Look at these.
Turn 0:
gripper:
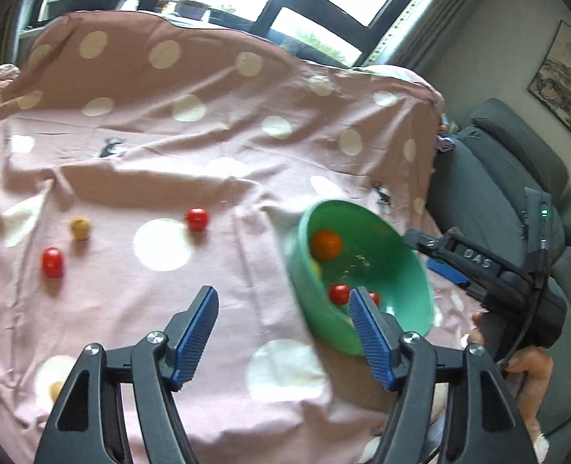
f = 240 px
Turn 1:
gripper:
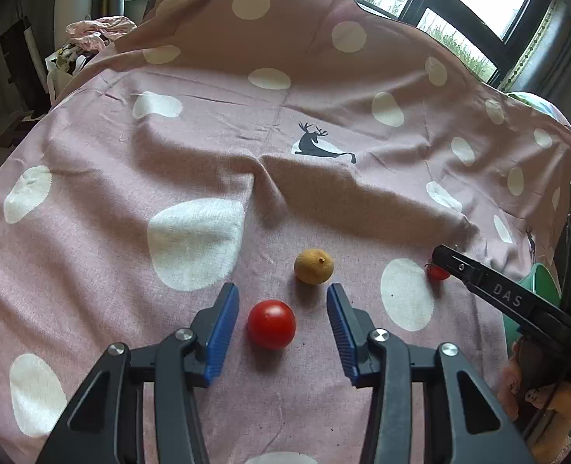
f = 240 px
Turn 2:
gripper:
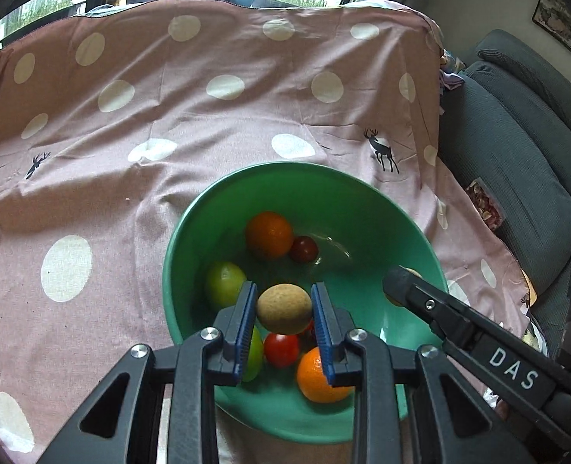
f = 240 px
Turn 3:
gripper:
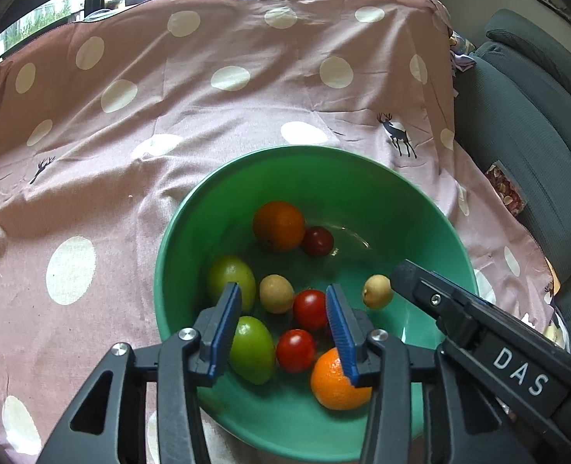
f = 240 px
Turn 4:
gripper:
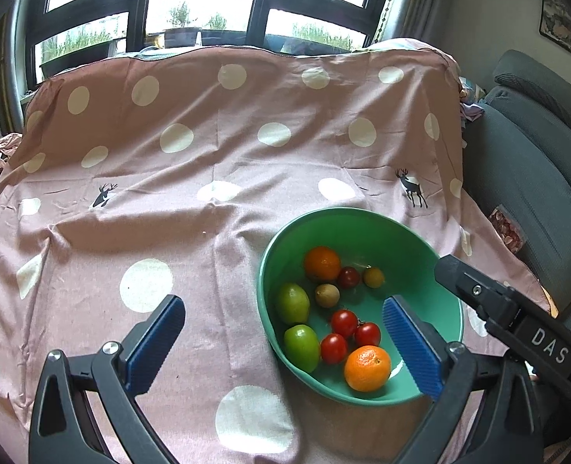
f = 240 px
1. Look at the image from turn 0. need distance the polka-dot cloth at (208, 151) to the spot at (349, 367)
388 mm
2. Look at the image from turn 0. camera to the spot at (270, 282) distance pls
242 mm
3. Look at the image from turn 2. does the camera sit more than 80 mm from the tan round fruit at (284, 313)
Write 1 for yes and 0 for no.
1
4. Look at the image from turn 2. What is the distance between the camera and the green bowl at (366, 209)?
213 mm
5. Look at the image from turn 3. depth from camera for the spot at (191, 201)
128 mm
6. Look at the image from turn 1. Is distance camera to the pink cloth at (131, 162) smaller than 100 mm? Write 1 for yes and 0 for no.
0
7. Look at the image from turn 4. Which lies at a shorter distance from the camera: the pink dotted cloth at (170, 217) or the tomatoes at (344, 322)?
the tomatoes
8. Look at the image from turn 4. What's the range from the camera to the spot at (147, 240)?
262 mm
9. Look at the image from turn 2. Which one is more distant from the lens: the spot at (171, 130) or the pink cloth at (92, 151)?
the spot at (171, 130)
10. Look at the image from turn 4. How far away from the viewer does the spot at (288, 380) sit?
187 mm
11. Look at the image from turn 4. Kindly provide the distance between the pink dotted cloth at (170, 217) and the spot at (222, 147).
200 mm
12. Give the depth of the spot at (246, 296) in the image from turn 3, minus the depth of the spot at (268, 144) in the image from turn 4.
-295 mm
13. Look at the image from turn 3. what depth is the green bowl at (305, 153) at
176 mm
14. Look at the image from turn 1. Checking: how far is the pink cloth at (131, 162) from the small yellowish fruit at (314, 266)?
180 mm
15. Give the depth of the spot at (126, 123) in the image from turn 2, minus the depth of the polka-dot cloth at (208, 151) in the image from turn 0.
-117 mm
